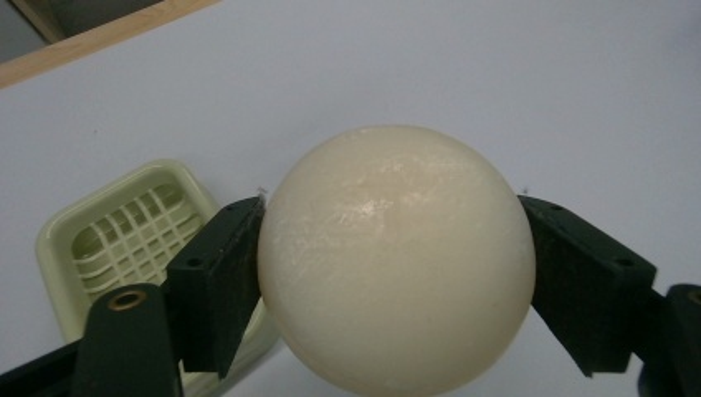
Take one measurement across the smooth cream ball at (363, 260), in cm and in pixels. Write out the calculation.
True span ~ 6.1 cm
Edges: (258, 260), (533, 260)
Apparent span = 533 - 258 = 275 px
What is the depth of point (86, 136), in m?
0.258
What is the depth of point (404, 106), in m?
0.264
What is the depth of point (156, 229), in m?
0.203
